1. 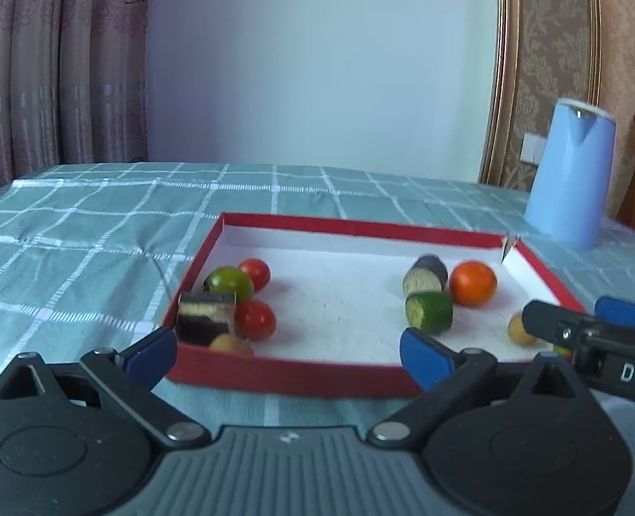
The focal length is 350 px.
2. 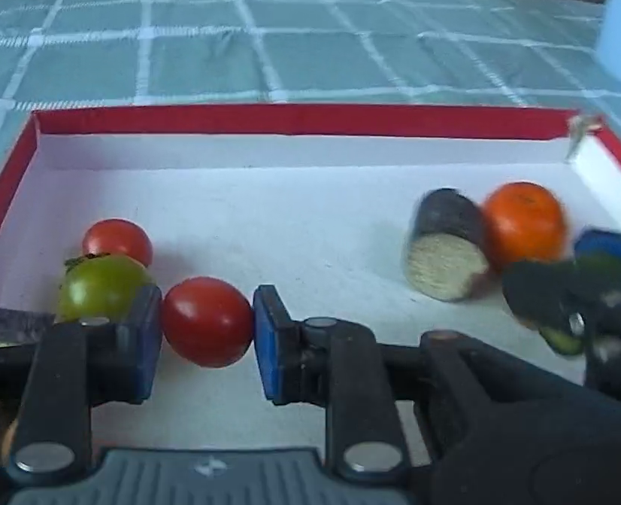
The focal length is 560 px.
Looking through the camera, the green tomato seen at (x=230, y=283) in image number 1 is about 9.2 inches away.
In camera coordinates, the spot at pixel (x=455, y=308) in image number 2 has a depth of 9.1 inches.
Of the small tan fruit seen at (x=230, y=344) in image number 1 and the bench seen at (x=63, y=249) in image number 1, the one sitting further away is the bench.
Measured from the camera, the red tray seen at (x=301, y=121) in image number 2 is 11.0 inches away.
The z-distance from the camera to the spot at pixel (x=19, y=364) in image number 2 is 3.6 inches.
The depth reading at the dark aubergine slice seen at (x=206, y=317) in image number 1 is 7.9 inches.
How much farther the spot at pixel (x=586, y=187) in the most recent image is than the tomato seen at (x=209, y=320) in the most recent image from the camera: 6.6 inches.
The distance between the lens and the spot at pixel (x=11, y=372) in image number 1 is 2.5 inches.
